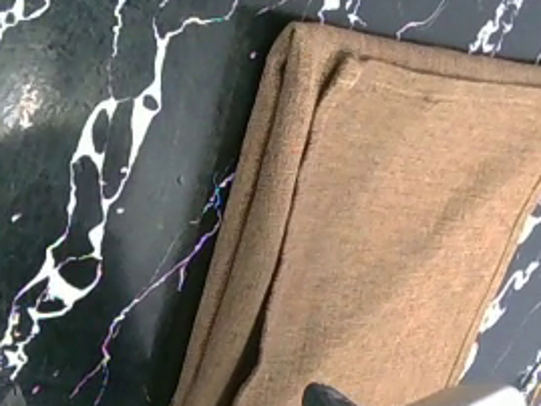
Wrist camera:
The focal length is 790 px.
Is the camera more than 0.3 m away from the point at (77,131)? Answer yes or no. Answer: No.
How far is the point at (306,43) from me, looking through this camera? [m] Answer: About 0.274 m.
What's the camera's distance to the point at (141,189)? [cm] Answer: About 26.8 cm.
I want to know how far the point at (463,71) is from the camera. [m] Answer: About 0.355 m.
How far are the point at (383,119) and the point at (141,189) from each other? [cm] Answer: About 11.0 cm.
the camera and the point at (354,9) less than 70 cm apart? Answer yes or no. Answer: Yes.
